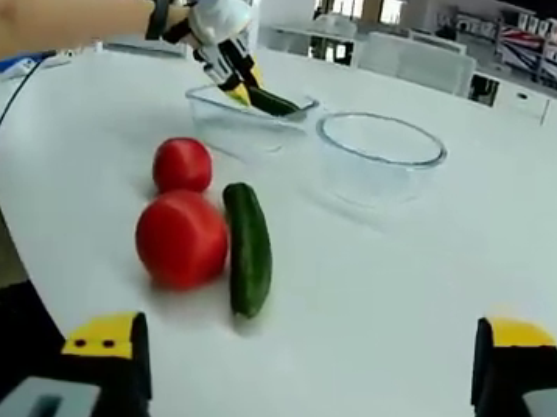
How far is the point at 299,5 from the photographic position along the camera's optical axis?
9.839 ft

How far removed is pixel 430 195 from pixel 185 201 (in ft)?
1.037

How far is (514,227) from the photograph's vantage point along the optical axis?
34.7 centimetres

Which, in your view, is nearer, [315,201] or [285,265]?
[285,265]

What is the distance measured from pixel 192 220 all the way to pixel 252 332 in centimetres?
9.3

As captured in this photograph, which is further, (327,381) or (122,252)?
(122,252)

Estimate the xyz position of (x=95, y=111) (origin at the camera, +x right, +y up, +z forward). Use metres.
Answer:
(-0.375, 0.181, 0.569)

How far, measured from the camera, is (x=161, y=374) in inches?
7.51

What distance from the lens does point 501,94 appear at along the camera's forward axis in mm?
1817

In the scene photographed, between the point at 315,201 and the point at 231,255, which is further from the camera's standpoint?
the point at 315,201

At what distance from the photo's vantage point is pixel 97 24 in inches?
12.75

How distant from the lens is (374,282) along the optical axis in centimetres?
27.6

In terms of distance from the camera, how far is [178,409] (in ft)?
0.562

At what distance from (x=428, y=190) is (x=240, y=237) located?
27.7cm

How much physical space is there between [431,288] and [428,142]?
0.225m

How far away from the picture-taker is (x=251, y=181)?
40.3 cm

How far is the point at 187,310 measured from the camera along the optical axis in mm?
239

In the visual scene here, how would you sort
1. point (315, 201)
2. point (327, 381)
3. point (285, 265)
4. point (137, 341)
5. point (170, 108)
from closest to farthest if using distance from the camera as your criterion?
1. point (137, 341)
2. point (327, 381)
3. point (285, 265)
4. point (315, 201)
5. point (170, 108)

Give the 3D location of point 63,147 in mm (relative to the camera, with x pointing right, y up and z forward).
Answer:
(-349, 84, 438)

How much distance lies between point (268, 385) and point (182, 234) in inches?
4.71

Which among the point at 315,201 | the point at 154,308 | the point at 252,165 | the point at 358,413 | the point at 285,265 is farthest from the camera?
the point at 252,165

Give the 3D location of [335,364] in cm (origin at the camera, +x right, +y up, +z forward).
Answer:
(3.7, -11.0, 20.8)

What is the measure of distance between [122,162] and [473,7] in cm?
740.4
